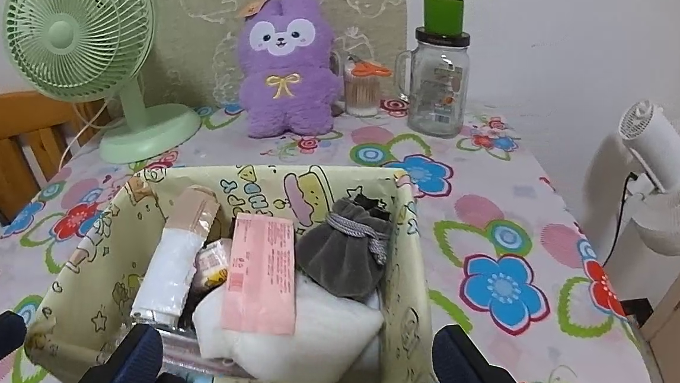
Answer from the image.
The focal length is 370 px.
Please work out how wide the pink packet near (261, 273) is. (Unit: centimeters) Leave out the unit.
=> 3.7
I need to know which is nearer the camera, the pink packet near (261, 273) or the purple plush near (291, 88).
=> pink packet
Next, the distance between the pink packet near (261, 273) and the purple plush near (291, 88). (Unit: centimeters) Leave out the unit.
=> 31.5
